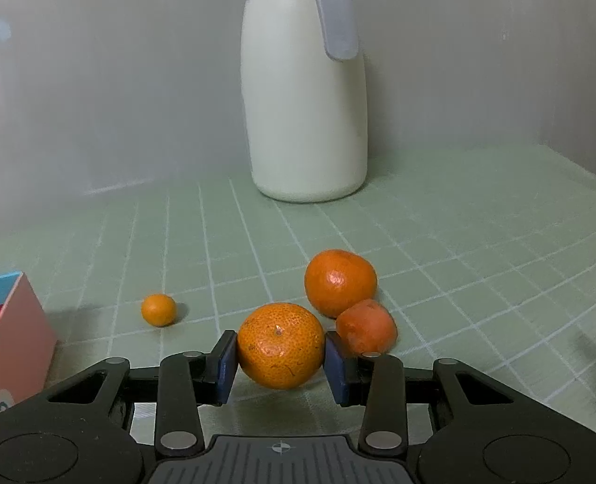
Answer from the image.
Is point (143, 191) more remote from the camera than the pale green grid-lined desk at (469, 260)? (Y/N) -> Y
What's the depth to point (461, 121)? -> 49.5 centimetres
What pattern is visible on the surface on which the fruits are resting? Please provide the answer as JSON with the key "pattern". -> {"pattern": "grid"}
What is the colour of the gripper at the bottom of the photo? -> Mostly black
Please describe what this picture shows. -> A black gripper is positioned around an orange fruit on a table, with other round orange fruits nearby and a tall pale container with a handle standing in the background.
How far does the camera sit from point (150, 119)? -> 38.7 centimetres
